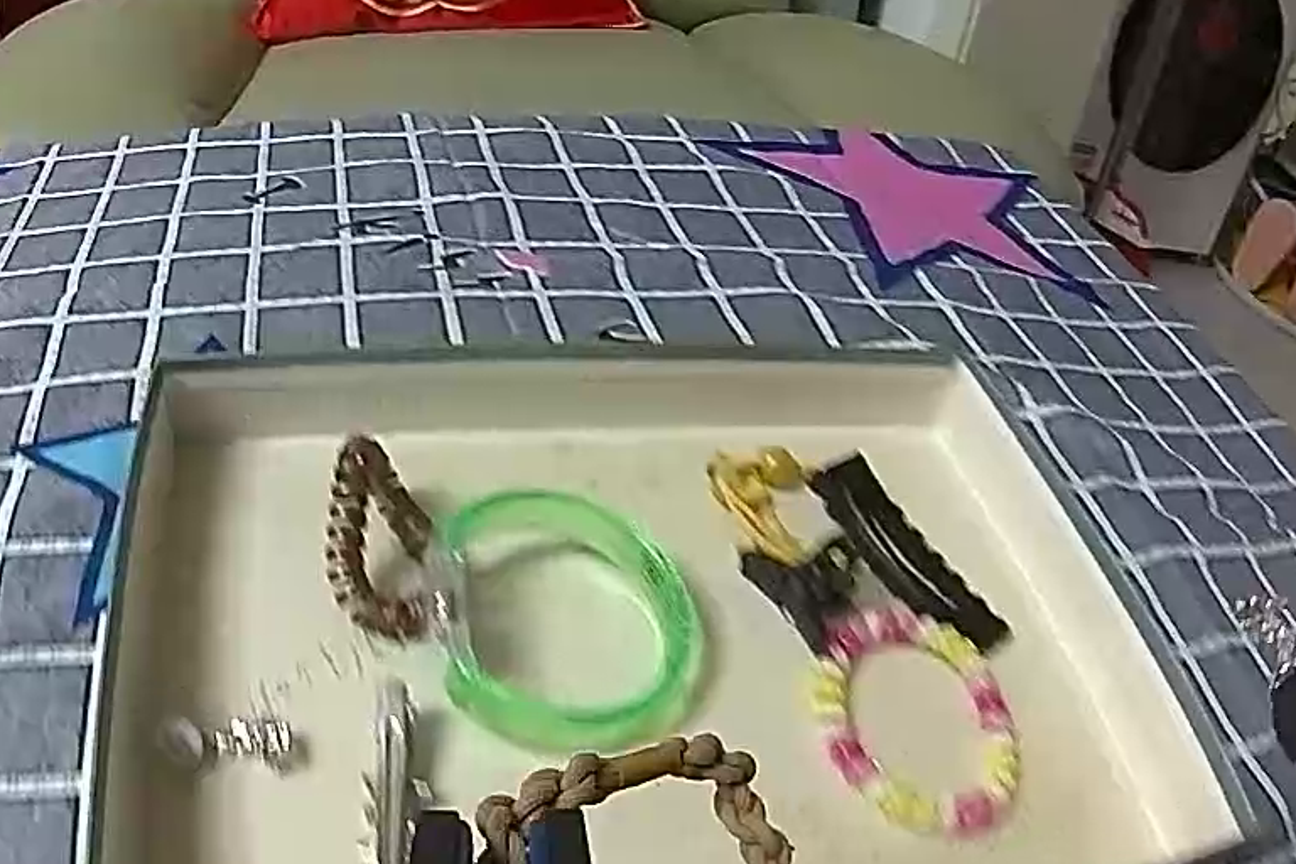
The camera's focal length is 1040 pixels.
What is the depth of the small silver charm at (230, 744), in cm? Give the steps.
True size ~ 3.6 cm
Edges: (159, 744), (301, 744)
Apparent size = 301 - 159 = 142 px
Distance = focal length * true size / apparent size = 1040 * 3.6 / 142 = 26.4 cm
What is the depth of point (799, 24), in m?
1.01
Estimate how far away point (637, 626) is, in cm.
29.4
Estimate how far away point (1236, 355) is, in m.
1.61
